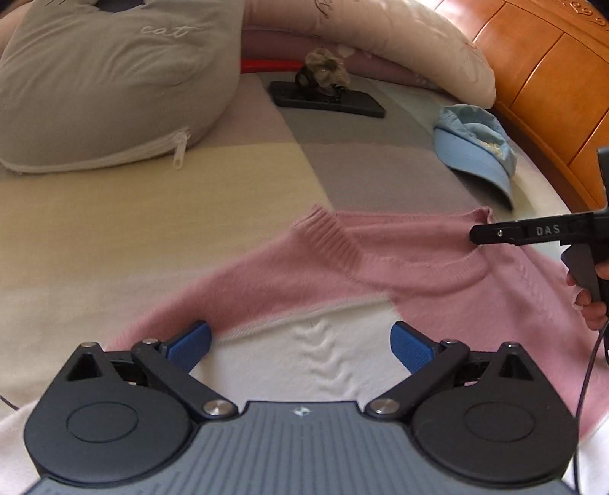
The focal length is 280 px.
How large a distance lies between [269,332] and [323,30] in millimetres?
472

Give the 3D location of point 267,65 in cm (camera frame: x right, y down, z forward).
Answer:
(-5.7, -31.3, 38.6)

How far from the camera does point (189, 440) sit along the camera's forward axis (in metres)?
0.048

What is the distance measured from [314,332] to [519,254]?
26.0 cm

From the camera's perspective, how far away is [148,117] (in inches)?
7.57

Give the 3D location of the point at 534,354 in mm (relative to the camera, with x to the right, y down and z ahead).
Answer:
(203, 84, 175)

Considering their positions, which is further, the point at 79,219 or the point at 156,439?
the point at 79,219

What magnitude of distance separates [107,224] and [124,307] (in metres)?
0.066

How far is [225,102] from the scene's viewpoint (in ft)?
0.825

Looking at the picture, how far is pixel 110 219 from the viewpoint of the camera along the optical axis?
16.6 centimetres

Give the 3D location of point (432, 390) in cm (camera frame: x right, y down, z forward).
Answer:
(3.7, 3.7, 6.7)

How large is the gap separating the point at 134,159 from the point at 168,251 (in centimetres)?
10.4

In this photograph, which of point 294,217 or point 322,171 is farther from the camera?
point 322,171

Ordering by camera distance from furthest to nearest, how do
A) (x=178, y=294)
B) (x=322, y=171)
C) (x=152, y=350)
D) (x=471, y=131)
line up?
(x=471, y=131), (x=322, y=171), (x=178, y=294), (x=152, y=350)

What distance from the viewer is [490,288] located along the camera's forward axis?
0.207 m

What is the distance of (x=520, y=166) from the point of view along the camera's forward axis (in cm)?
50.0

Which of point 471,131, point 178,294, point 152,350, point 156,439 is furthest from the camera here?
point 471,131

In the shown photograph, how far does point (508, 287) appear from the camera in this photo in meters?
0.210

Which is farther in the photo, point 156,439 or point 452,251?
point 452,251

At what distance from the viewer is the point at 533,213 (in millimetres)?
367

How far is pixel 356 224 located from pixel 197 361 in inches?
5.75

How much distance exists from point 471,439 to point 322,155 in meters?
0.262

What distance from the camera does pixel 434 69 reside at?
1.557 feet
